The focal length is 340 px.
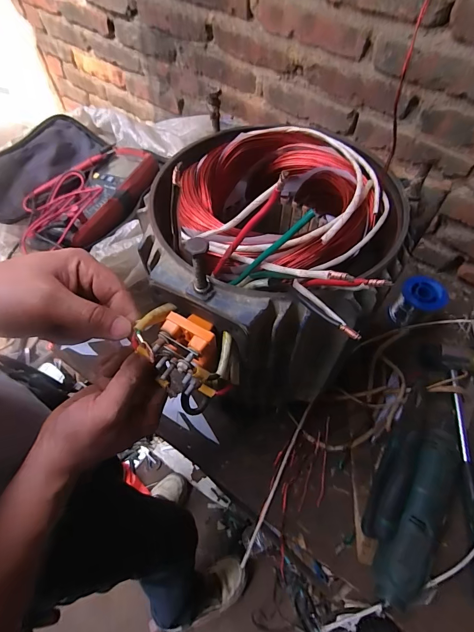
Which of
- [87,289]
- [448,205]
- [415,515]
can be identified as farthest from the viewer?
[448,205]

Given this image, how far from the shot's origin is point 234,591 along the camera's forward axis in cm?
99.9

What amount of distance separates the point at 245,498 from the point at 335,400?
0.171m

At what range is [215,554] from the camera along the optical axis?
1064 millimetres

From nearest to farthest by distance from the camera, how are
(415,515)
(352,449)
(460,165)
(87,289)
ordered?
(87,289) → (415,515) → (352,449) → (460,165)

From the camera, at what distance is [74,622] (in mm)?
1102

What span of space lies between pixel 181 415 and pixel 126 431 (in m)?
0.176

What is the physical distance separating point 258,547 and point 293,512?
75.2cm

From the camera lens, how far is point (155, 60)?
3.001 ft

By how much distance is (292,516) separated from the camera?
1.297 feet

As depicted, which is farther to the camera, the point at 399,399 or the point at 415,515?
the point at 399,399

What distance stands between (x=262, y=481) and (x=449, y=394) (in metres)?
0.278

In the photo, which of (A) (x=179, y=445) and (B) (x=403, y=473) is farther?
(A) (x=179, y=445)

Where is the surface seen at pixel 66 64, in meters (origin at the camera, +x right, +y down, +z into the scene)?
(-0.596, -0.882, 1.186)

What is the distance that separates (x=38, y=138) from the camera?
54.9 centimetres

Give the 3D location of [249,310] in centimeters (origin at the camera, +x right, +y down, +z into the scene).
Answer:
(0.9, -0.4, 24.2)

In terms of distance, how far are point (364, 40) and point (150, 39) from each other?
590mm

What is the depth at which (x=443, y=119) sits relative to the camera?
1.904 ft

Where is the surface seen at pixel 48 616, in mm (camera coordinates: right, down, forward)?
(-248, 396, 446)

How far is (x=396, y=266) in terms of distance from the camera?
0.877 ft

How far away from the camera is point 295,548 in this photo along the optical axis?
0.921 meters

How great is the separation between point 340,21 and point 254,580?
4.557 feet

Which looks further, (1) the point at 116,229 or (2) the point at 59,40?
(2) the point at 59,40
